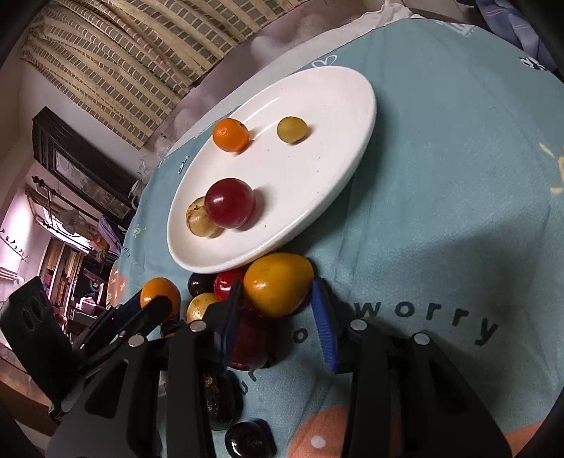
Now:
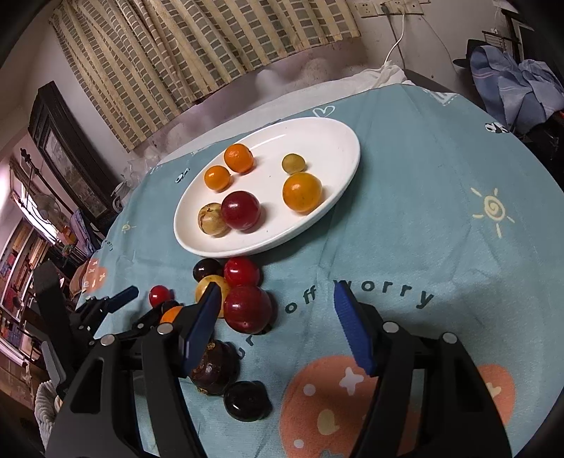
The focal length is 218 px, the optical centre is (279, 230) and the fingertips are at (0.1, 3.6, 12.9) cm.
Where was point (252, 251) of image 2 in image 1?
[248, 260]
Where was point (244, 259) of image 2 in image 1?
[236, 271]
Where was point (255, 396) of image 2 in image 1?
[256, 441]
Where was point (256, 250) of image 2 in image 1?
[252, 258]
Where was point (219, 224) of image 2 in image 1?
[209, 223]
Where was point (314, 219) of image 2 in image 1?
[324, 204]
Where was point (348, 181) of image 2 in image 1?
[364, 141]
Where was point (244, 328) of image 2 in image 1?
[238, 367]
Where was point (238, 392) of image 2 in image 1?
[238, 435]
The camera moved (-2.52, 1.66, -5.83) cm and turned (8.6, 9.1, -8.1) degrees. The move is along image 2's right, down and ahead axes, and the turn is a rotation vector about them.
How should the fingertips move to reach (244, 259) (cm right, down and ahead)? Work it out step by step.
In image 1: (236, 271)
Lens distortion: small
Without the rotation = (236, 271) rotated by (-8.6, -9.1, 8.1) degrees = (188, 299)
Disparity in x = 188 − 244 = -56 px
Pixels from centre = 188 − 279 = -91 px
Depth = (focal length × move right − pixels from centre × move ahead) / disparity = (218 × (-2.52) − (-91) × (-5.83)) / (-56) = (-549.36 − 530.53) / (-56) = -1079.89 / (-56) = 19.3 cm
Right of the camera = (x − centre x) × depth / focal length = (244 − 279) × 19.3 / 218 = -3.1 cm
Down from the camera = (y − centre y) × depth / focal length = (259 − 230) × 19.3 / 218 = 2.6 cm
From the fingertips = (right, down, depth) − fingertips = (-3.1, 2.6, 19.3) − (0.1, 3.6, 12.9) = (-3.2, -1.0, 6.4) cm
Is that point where the fingertips would close? no
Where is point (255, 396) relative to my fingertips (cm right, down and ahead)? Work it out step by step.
In image 1: (256, 441)
Lens distortion: too large to triangulate
Depth by eye ≈ 11.3 cm
Right of the camera ≈ -1.6 cm
Down from the camera ≈ 11.1 cm
From the fingertips = (right, down, depth) − fingertips = (-1.6, 11.1, 11.3) − (0.1, 3.6, 12.9) = (-1.7, 7.5, -1.6) cm
Is that point where the fingertips would close? no
